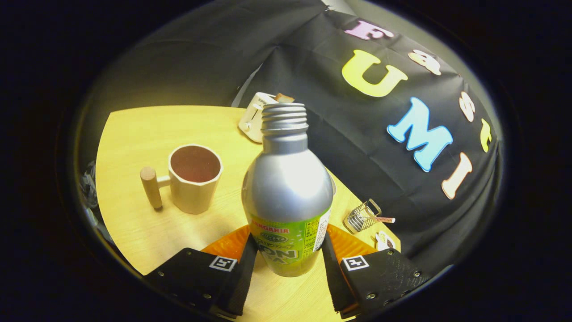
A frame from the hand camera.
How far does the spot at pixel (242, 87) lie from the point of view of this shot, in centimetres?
Roughly 94 cm.
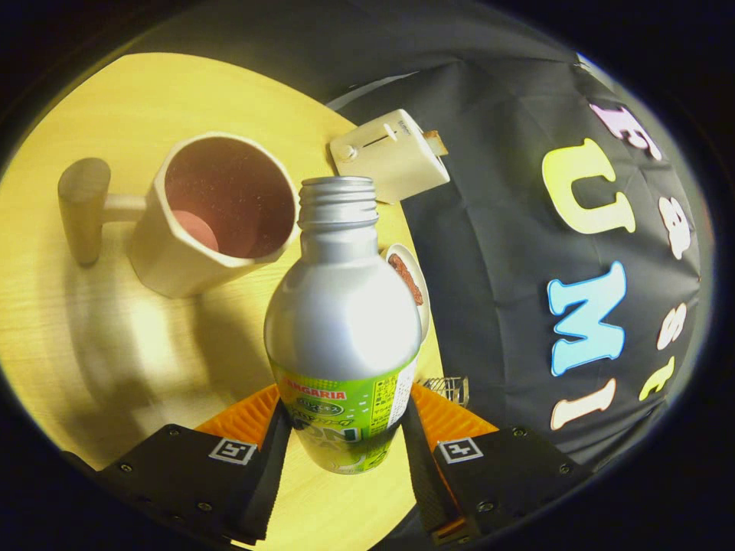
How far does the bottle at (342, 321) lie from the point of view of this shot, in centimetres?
Roughly 8 cm.
